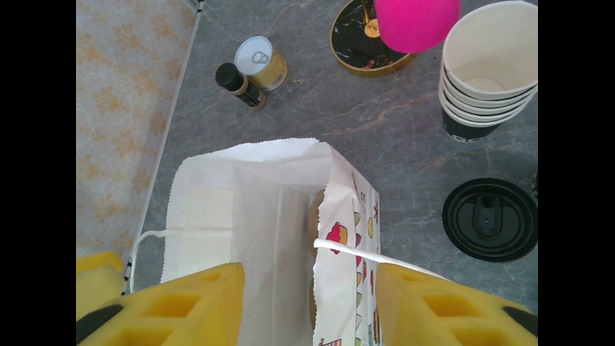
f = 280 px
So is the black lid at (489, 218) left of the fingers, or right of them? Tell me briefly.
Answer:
Right, as far as I can tell.
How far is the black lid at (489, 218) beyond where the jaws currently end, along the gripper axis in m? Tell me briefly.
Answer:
Around 0.19 m to go.
